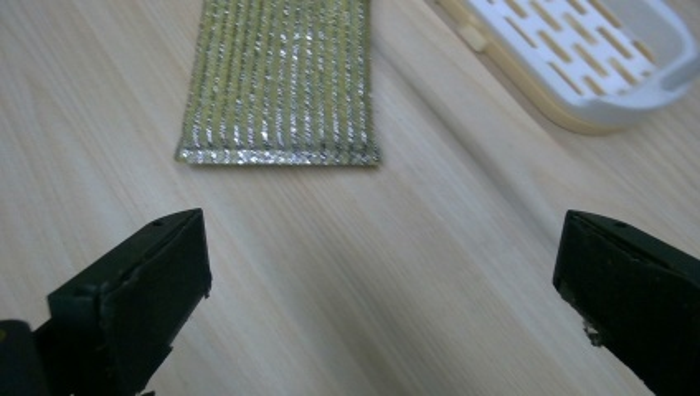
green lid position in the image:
no green lid in view
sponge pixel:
(281, 78)
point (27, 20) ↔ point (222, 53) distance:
11.0 cm
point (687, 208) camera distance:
17.2 cm
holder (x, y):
(578, 56)
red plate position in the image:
red plate not found
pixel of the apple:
can't see any apple
